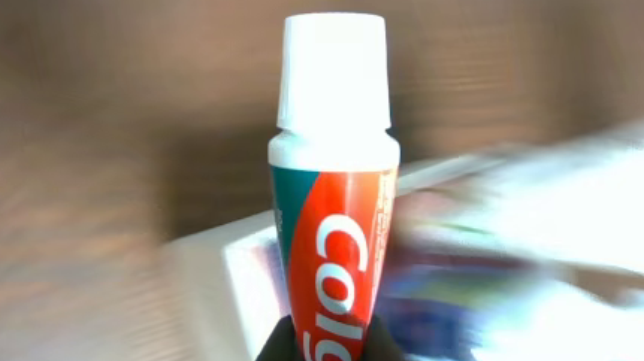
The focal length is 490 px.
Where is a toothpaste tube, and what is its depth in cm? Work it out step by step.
Position in the image: (333, 151)
Edge pixels: (277, 224), (389, 224)
Span in the image = 389 - 277 = 112 px
Actual span ~ 1.7 cm
Distance from the camera = focal length * actual span / span in the image = 490 * 1.7 / 112 = 7.4 cm
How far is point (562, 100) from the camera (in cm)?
48.8
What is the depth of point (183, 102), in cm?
26.9
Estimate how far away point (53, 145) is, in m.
0.230
